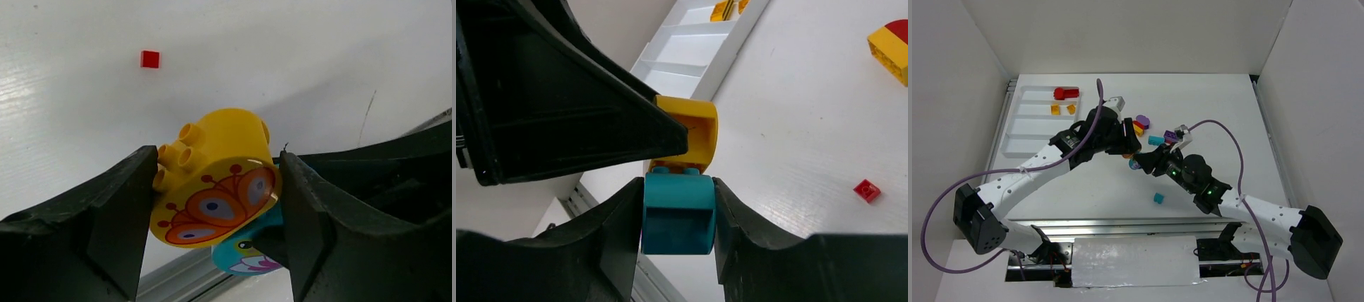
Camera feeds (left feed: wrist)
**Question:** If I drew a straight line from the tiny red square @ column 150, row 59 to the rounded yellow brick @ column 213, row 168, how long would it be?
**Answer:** Approximately 23.1 centimeters.

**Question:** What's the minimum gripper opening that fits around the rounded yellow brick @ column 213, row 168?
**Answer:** About 4.6 centimeters across.

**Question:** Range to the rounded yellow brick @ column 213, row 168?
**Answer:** About 12.5 centimeters from the camera.

